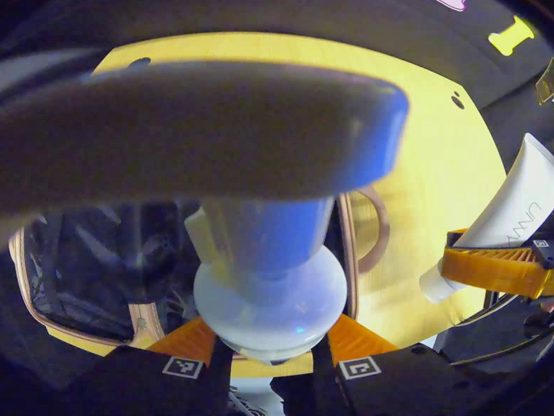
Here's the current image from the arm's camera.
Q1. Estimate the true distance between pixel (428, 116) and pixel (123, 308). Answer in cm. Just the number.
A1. 66.2

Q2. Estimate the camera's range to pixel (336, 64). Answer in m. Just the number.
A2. 0.373

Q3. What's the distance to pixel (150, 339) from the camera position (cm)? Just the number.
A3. 18.2

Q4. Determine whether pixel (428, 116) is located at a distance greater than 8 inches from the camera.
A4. Yes.

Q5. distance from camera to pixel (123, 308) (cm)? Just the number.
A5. 19.2

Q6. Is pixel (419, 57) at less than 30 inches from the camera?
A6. Yes.

